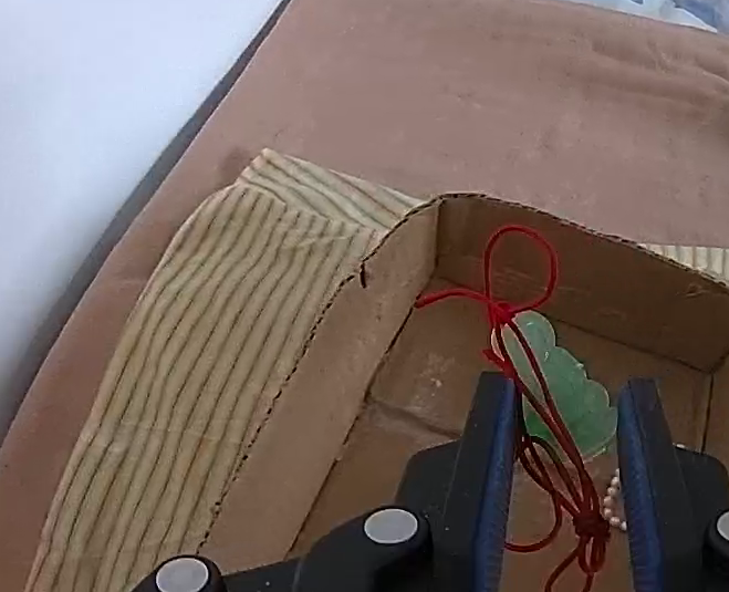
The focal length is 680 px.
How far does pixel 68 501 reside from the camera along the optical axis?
292 millimetres

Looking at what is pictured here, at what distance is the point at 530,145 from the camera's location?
43.2cm

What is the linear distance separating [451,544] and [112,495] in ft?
0.86

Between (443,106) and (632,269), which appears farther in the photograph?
(443,106)

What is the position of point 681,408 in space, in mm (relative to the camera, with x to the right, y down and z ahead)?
(149, 57, 299)

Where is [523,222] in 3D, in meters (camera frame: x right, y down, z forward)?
(0.072, -0.033, 0.304)

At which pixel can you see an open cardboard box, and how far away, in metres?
(335, 344), 0.283 metres

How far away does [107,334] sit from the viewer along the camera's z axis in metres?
0.35

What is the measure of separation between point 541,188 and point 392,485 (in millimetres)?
213

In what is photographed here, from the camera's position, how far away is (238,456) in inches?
12.02

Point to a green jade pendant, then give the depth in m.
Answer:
[558, 398], 0.123 m

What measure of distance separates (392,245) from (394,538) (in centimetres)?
22.6

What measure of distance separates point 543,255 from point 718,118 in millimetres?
250

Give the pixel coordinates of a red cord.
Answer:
(518, 255)

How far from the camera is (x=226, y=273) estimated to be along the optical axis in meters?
0.37

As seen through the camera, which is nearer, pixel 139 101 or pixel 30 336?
pixel 30 336

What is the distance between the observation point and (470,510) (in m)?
0.08

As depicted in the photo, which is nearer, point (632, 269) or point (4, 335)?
point (632, 269)

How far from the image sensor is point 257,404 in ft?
1.05

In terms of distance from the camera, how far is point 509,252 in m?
0.32
